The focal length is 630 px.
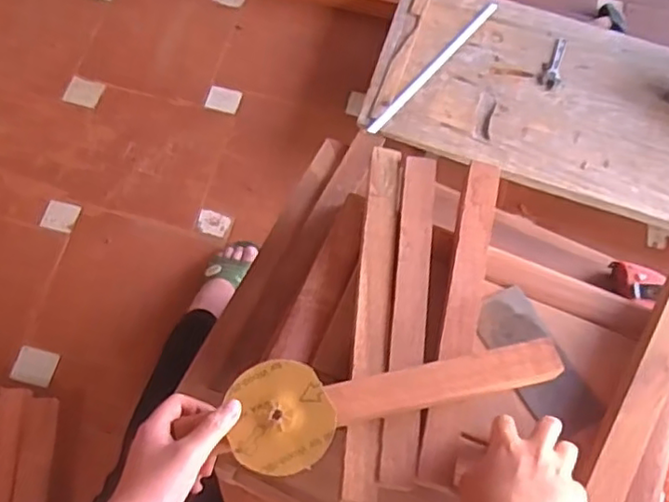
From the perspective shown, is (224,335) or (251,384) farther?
(224,335)

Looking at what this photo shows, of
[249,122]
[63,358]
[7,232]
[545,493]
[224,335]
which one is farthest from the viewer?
[249,122]

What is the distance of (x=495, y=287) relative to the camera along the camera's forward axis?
2.135ft

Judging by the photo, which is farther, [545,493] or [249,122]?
[249,122]

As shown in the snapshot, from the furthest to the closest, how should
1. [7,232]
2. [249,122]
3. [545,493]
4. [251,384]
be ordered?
[249,122] > [7,232] > [251,384] > [545,493]

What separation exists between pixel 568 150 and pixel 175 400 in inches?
40.21

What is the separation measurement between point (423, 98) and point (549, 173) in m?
0.289

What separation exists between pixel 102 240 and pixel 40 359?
260 mm

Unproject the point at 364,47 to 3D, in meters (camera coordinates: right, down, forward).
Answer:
(0.068, -0.476, 1.517)

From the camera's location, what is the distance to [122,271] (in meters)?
1.189

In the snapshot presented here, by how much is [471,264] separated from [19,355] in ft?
2.891

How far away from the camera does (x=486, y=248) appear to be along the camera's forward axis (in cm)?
63.9

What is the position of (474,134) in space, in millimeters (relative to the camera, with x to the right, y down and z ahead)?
(275, -229, 1291)

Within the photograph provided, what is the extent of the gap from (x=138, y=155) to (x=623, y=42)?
1074 mm

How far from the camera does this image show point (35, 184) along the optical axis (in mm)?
1297

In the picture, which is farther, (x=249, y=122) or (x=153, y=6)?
(x=153, y=6)

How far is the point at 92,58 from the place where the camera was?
1471mm

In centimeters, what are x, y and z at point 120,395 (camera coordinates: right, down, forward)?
(-38.3, 25.8, 109.9)

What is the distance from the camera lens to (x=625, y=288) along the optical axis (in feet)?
2.350

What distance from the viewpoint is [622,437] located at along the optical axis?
0.567 metres

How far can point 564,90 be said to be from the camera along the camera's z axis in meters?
1.364

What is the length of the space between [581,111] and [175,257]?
34.36 inches

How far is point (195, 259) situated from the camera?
122.8 cm
